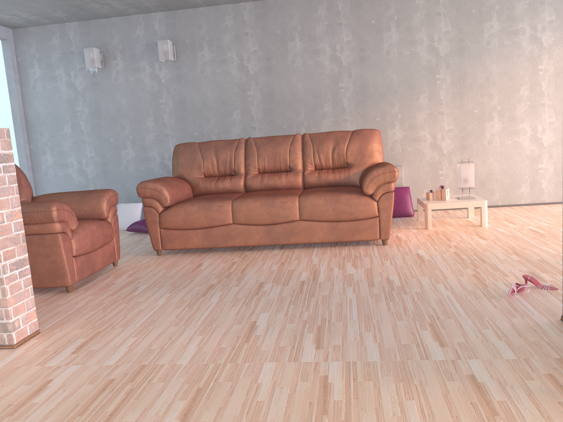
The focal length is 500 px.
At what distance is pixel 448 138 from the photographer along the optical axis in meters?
5.52

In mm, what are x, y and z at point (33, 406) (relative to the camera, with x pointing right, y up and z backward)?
(-908, -716, -1817)

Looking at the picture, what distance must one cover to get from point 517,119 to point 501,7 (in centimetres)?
118

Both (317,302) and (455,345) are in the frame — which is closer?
(455,345)

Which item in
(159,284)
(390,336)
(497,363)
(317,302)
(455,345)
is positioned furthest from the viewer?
(159,284)

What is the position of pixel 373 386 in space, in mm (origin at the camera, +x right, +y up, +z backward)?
(329, -629, -1779)

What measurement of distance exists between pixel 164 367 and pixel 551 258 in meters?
2.60

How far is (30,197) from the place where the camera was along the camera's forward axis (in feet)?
12.8

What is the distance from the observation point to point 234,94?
573cm

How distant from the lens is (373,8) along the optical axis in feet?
17.8

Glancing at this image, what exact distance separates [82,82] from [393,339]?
5.17 m

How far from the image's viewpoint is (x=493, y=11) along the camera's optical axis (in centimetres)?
528

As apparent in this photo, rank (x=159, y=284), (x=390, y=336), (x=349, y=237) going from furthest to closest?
(x=349, y=237), (x=159, y=284), (x=390, y=336)

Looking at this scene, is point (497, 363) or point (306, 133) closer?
point (497, 363)

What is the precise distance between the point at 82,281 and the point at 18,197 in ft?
4.15

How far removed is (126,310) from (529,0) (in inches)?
199

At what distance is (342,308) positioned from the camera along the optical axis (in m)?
2.62

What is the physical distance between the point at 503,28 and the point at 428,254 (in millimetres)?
3065

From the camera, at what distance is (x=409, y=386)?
1760 millimetres

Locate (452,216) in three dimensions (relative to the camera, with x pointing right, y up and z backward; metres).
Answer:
(1.78, -0.06, -5.18)

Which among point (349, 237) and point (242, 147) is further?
point (242, 147)

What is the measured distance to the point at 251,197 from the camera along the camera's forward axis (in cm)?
419

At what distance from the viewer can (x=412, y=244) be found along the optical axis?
3.99m
